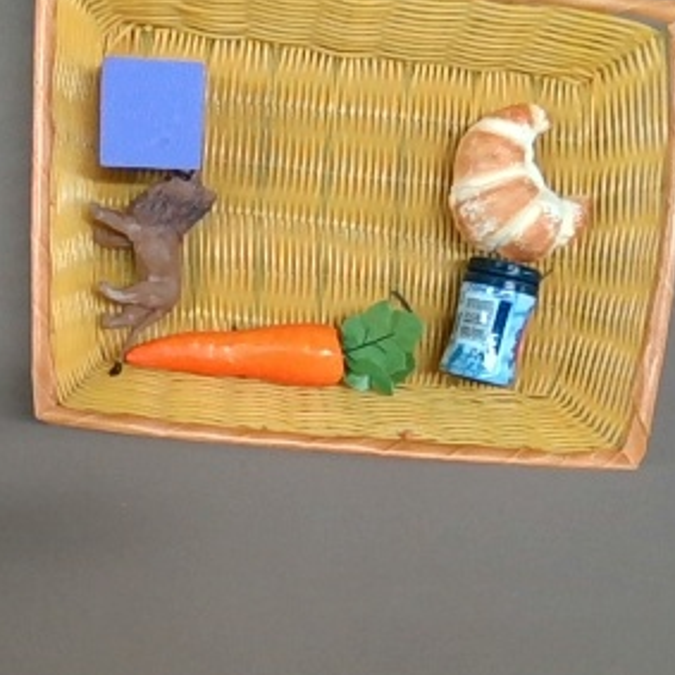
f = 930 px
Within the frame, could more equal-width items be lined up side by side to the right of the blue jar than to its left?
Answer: no
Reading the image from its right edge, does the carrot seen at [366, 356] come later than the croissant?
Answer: yes
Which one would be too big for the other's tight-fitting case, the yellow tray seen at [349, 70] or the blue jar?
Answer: the yellow tray
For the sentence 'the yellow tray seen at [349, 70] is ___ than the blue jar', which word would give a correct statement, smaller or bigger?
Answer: bigger
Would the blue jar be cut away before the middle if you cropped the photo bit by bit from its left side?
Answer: no
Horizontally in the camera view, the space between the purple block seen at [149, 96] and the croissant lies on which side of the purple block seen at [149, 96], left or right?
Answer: right
